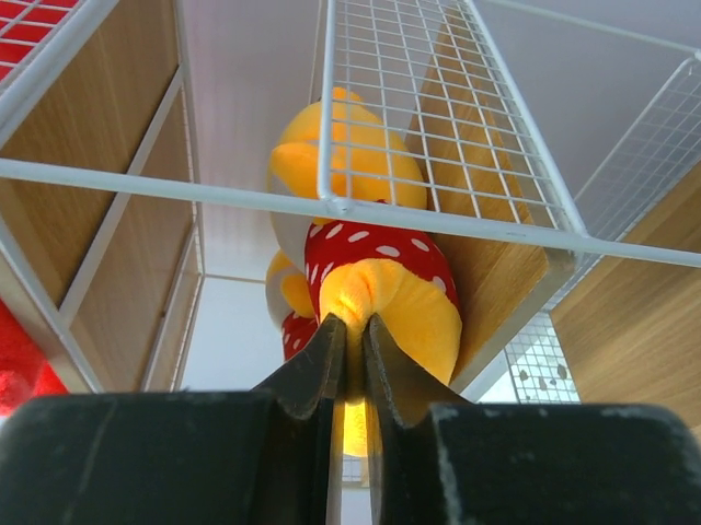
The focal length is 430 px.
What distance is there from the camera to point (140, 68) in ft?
0.668

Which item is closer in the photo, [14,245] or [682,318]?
[14,245]

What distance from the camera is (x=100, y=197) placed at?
6.80 inches

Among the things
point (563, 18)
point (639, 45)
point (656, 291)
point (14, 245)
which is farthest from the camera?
point (656, 291)

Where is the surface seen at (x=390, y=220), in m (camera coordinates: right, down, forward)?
(0.008, -0.012, 0.110)

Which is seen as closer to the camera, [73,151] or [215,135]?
[73,151]

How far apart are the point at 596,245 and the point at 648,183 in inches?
12.02

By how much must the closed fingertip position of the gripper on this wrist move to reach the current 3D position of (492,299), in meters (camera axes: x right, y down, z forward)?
(0.049, -0.007, 0.006)

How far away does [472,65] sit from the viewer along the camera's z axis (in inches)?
7.53

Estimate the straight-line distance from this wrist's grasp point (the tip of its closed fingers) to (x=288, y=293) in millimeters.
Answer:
170

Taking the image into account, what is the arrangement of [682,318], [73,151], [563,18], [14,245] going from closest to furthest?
[14,245] → [73,151] → [563,18] → [682,318]

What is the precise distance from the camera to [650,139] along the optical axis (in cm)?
33.0

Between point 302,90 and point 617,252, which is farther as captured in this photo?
point 302,90

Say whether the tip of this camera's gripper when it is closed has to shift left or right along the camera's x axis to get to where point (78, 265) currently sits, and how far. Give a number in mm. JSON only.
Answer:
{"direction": "left", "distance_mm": 104}

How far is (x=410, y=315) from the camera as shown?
0.149 metres

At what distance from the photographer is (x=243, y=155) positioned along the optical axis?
36.1cm

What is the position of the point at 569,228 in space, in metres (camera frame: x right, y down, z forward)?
(0.062, -0.012, 0.127)

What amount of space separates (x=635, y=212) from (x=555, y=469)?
432 millimetres

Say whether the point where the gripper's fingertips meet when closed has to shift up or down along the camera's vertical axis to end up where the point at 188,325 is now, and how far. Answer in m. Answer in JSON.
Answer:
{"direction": "down", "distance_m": 0.034}

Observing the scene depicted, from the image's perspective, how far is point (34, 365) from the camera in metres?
0.152

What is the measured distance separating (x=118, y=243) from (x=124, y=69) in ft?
0.252

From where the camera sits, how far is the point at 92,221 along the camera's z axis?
6.61 inches

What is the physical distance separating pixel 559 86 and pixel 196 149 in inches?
10.59

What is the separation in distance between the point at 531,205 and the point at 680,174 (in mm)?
308

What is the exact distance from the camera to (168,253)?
303mm

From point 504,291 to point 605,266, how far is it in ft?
1.105

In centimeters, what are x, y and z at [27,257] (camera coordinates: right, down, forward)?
(-9.7, -0.3, 12.5)
